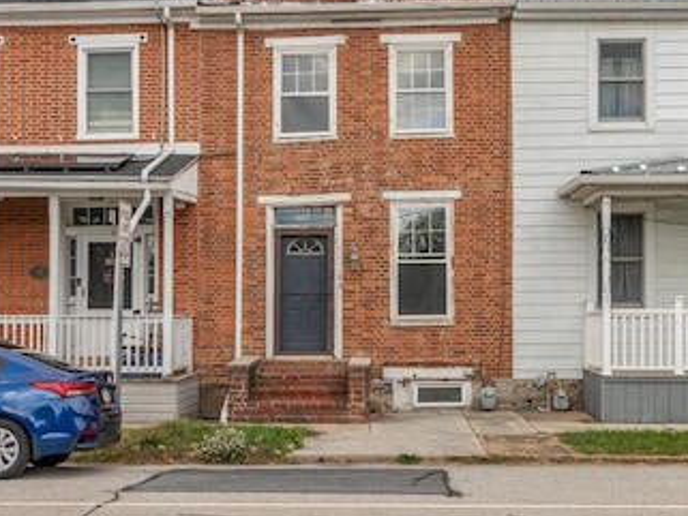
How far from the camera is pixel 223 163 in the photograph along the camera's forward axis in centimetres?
1888

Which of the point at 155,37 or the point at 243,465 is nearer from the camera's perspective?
the point at 243,465

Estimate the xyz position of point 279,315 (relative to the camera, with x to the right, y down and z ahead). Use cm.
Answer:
(-102, 91, 1905)

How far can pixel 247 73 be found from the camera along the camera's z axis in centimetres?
1884

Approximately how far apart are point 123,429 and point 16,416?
3.80 m

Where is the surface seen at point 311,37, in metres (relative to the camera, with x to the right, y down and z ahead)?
(-0.51, -3.48, 18.82)

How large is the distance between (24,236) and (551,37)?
882 centimetres

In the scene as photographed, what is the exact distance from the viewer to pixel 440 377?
18.7m

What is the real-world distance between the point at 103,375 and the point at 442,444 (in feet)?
13.9

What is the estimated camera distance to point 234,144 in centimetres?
1888

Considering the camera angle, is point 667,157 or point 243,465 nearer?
point 243,465

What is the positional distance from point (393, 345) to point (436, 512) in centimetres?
869

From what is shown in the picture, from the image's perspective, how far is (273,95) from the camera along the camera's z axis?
1887cm

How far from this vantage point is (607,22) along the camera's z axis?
18.5 metres

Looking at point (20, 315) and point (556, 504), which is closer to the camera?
point (556, 504)

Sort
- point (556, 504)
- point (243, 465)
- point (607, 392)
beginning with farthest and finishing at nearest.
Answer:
point (607, 392)
point (243, 465)
point (556, 504)

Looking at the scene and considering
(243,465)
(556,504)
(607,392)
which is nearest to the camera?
(556,504)

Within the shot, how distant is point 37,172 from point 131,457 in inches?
212

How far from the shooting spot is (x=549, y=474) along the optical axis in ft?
41.6

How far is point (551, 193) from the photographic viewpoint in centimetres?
1855

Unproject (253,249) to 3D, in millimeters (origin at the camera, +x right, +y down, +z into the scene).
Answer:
(-1419, -138, 18901)

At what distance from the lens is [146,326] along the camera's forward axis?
18.0 m

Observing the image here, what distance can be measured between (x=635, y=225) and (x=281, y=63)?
6.10 meters
